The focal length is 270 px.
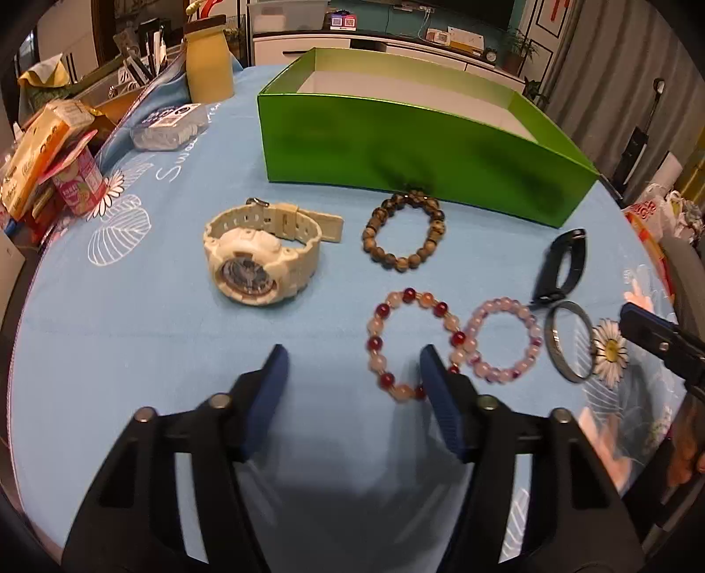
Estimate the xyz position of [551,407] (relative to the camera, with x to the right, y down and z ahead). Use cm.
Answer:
(12.3, 7.9, 12.0)

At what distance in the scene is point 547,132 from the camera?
0.686ft

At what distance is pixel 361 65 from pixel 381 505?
0.409 m

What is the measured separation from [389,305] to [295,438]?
3.34 inches

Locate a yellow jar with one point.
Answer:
(207, 57)

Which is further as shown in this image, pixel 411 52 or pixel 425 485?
pixel 411 52

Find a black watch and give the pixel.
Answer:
(560, 267)

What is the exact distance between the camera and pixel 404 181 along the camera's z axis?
7.47 inches

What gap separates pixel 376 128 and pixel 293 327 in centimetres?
13.1

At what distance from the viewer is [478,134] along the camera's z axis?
147 millimetres

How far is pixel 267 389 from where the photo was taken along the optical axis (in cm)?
8.7

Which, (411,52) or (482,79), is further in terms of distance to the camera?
(411,52)

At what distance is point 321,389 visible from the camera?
121mm

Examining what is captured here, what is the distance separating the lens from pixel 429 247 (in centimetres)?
16.6

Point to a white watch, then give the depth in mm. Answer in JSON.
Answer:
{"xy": [260, 256], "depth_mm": 113}

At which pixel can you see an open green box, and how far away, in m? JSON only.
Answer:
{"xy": [410, 146], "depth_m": 0.163}

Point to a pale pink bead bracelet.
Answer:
(505, 340)

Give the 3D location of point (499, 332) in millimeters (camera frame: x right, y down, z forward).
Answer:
(89, 32, 145)

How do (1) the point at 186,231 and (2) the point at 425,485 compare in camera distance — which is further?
(1) the point at 186,231

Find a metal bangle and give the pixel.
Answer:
(569,342)

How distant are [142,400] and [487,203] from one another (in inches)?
10.89

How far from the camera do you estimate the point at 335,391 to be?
4.77 inches

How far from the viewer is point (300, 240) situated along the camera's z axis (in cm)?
16.5
